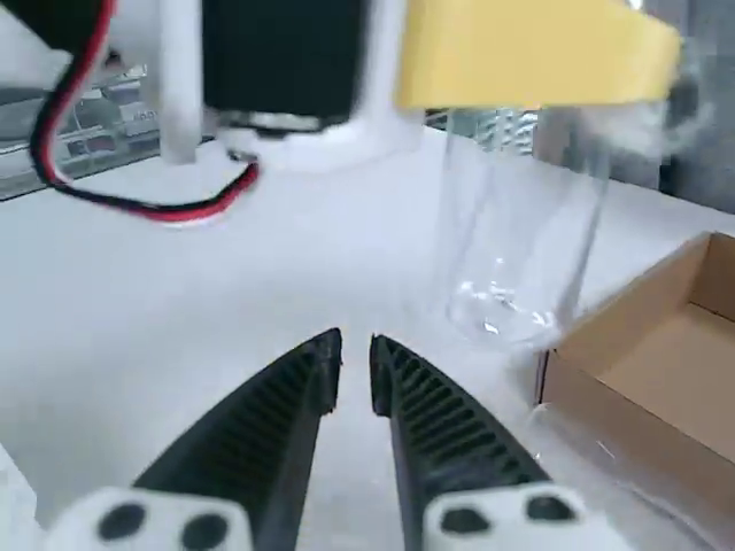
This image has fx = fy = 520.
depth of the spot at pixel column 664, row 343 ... 322 mm
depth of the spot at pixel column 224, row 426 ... 96 mm
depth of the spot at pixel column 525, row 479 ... 85 mm
